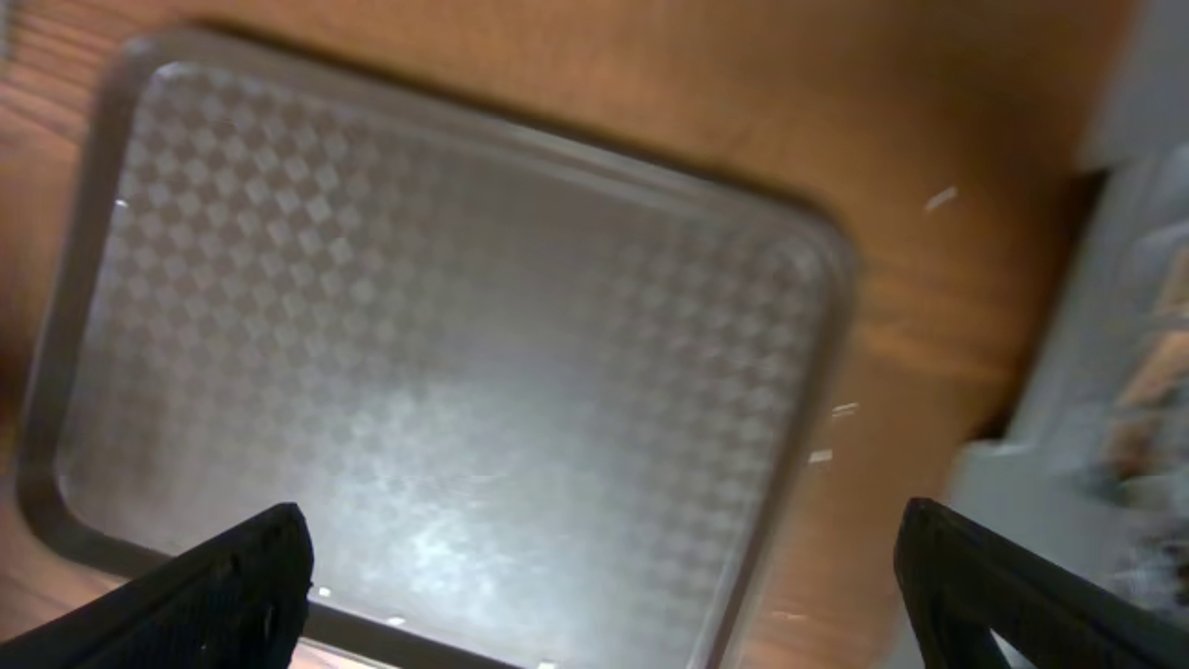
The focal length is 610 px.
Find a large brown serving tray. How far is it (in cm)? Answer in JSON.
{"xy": [465, 335], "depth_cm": 32.8}
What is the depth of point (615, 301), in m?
0.32
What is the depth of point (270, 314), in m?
0.33
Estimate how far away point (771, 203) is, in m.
0.32
